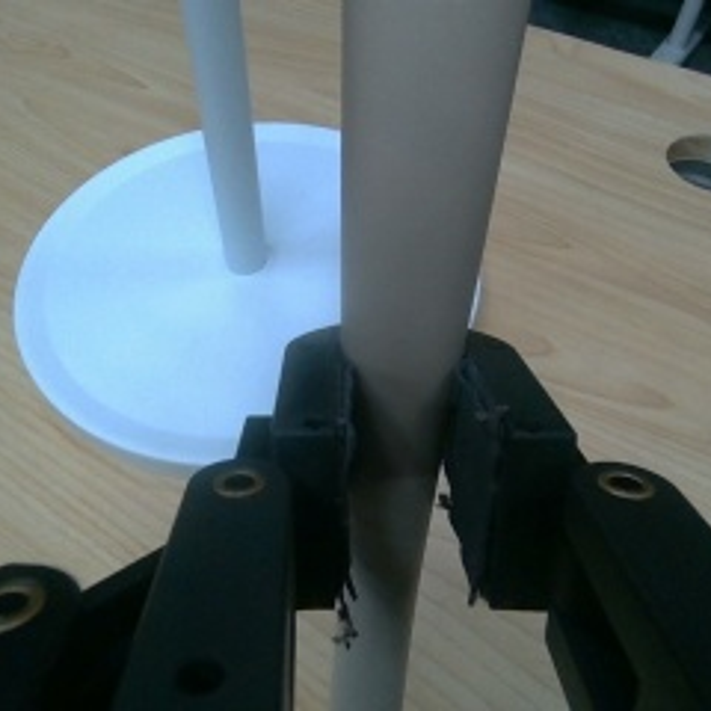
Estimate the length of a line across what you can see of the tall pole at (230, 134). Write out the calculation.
Physical span ≈ 1.8 cm
Endpoints: (206, 139), (252, 131)
Apparent span = √((252 − 206)² + (139 − 131)²) = 47 px
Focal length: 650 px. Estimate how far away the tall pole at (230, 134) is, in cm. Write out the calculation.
Distance from the camera = focal length × physical span ÷ apparent span = 650 × 1.8 ÷ 47 = 24.9 cm
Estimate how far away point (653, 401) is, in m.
0.259
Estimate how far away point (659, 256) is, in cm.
30.6
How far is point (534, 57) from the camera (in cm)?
41.4
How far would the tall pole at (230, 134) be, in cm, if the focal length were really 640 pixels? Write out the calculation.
Distance from the camera = focal length × physical span ÷ apparent span = 640 × 1.8 ÷ 47 = 24.5 cm
